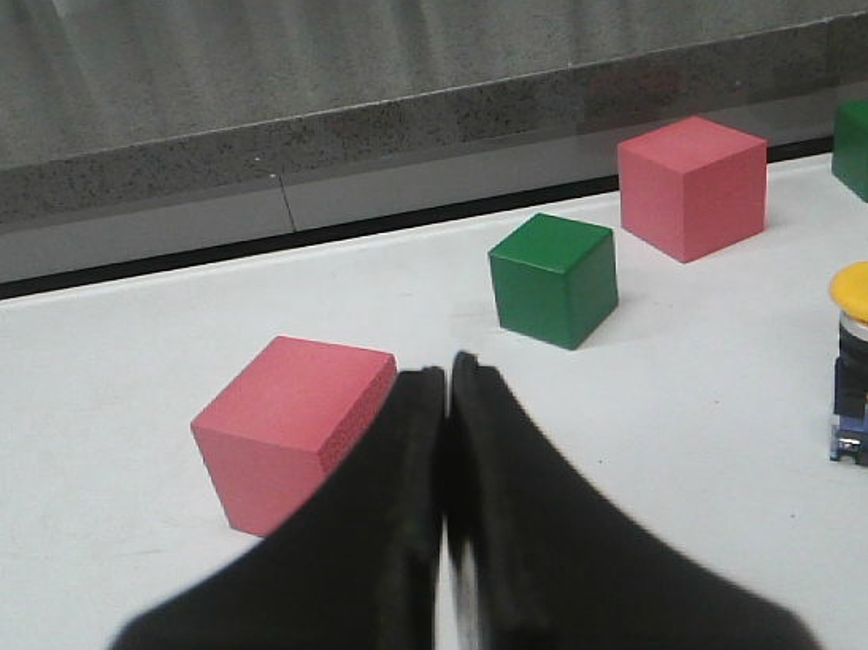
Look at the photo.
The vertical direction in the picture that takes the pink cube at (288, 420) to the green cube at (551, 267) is up.
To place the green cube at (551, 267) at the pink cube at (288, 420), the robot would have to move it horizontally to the left in the image.
